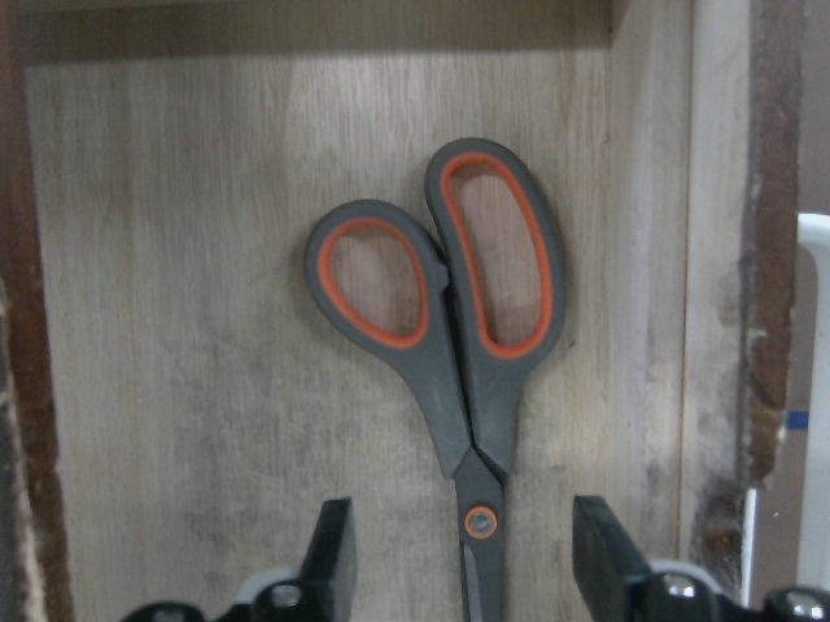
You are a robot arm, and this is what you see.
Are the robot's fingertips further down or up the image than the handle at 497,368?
down

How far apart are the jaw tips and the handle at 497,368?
0.049 meters

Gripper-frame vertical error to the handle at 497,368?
up 0.038 meters

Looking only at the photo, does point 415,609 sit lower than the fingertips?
yes

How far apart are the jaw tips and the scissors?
0.046 meters

